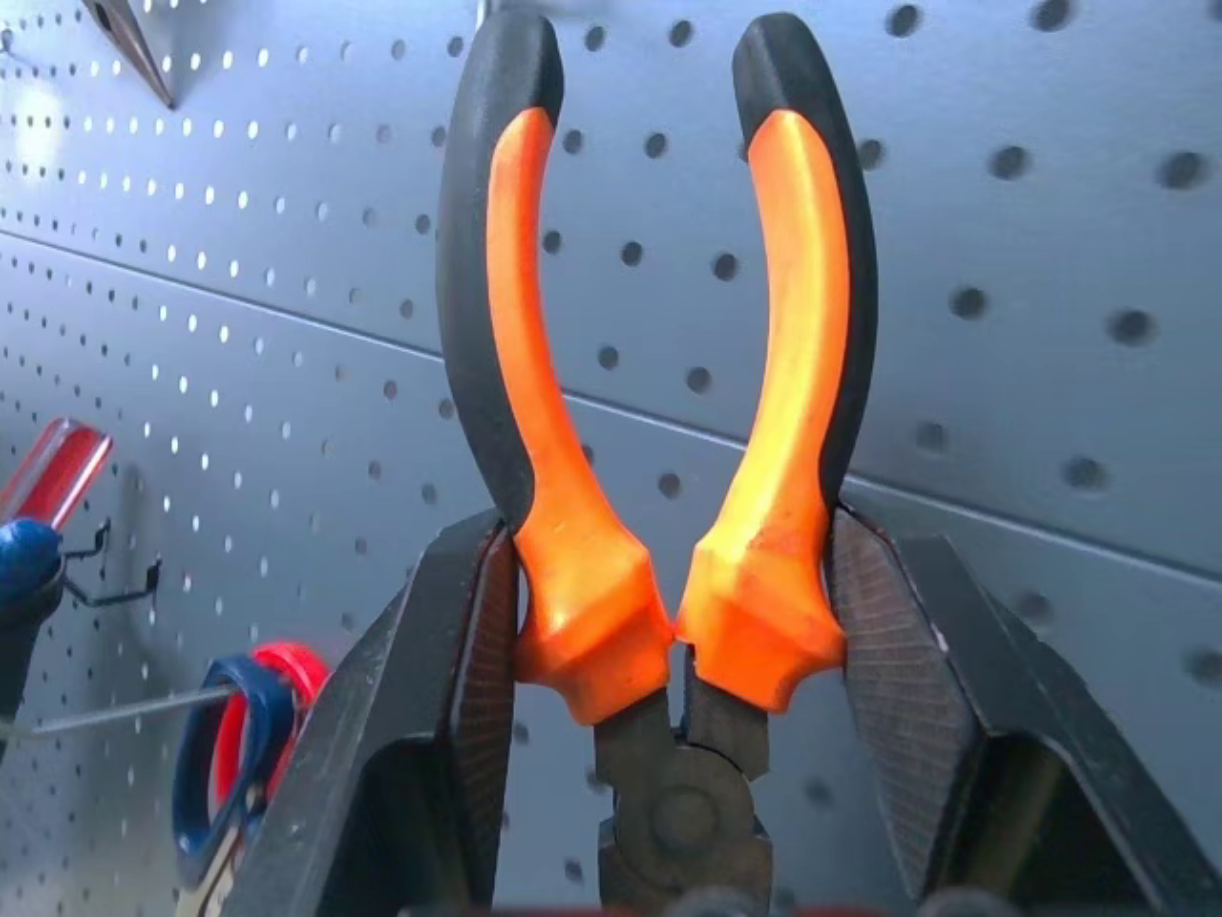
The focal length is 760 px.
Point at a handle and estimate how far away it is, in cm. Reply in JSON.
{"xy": [760, 629], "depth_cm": 8.6}
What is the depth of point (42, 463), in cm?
28.6
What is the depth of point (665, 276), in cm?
17.5
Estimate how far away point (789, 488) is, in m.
0.089
